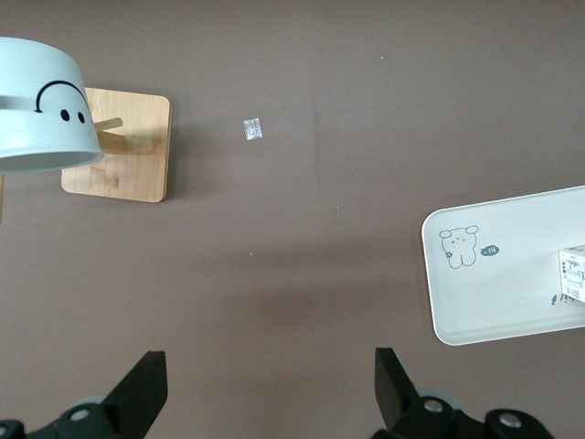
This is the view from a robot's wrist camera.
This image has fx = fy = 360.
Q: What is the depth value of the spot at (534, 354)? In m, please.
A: 0.558 m
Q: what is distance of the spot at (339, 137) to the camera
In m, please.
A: 0.528 m
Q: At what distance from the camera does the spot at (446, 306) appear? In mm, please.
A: 551 mm
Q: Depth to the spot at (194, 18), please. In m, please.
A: 0.513 m
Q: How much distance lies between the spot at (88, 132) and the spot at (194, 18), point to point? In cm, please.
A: 31.2 cm
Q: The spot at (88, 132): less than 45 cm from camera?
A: Yes
